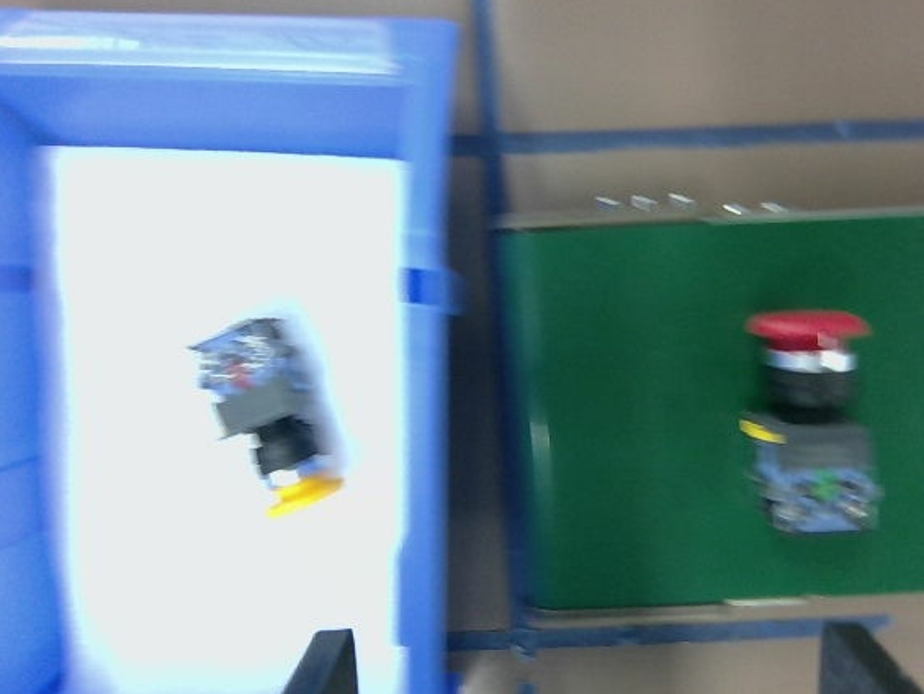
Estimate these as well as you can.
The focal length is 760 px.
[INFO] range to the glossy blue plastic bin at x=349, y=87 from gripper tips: 23 cm
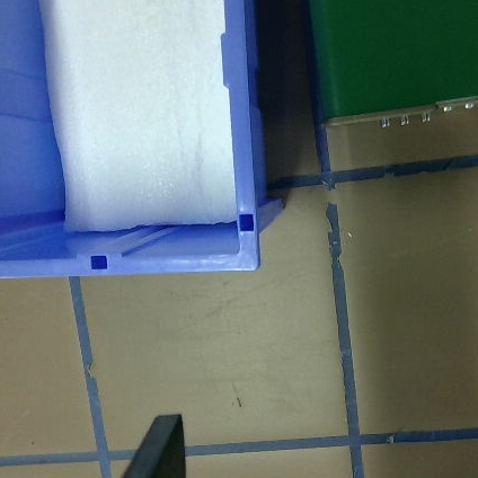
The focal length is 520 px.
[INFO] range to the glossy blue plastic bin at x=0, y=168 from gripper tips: 32 cm
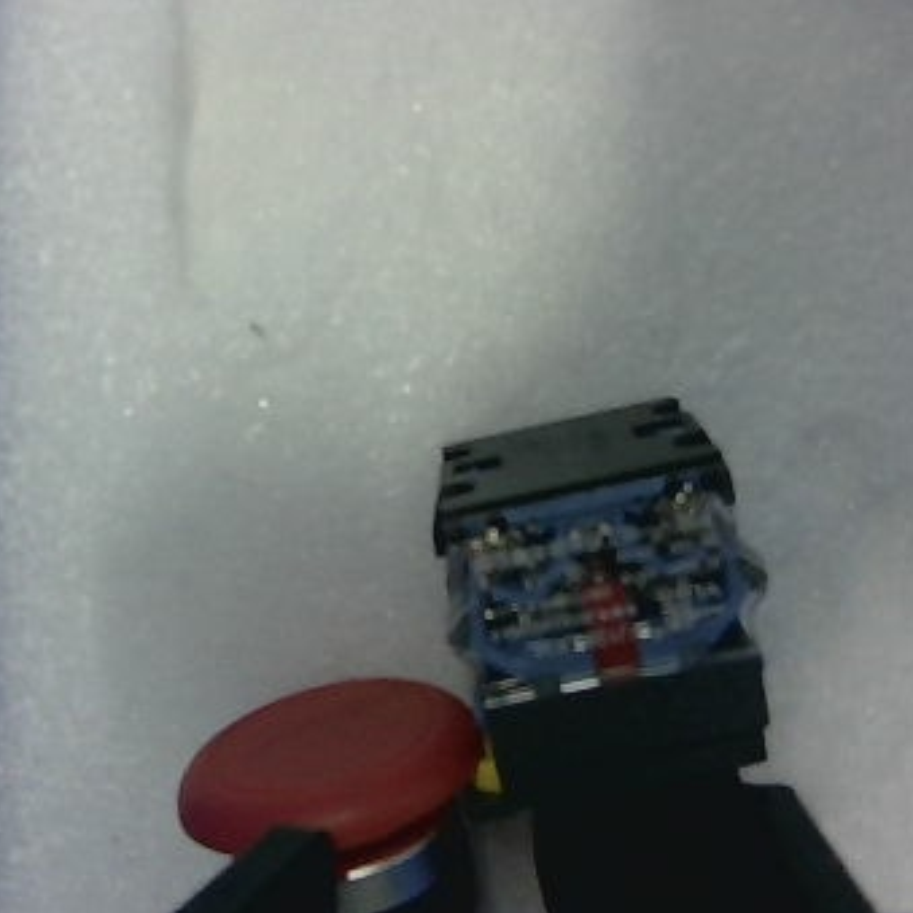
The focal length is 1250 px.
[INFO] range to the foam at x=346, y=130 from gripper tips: 10 cm
